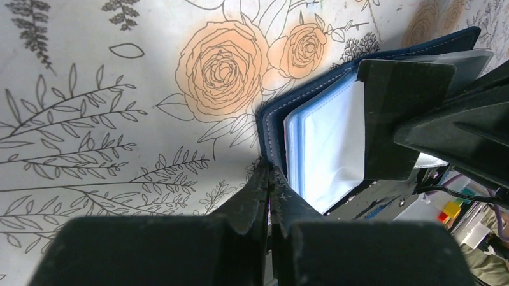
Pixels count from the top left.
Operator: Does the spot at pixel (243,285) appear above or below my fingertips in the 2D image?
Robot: The spot at pixel (243,285) appears below the fingertips in the 2D image.
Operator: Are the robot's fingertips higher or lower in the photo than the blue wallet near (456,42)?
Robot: In the photo, the robot's fingertips appear lower than the blue wallet near (456,42).
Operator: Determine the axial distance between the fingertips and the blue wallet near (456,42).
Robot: 9.7 cm along the approach axis.
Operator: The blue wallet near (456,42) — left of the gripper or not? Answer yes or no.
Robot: no
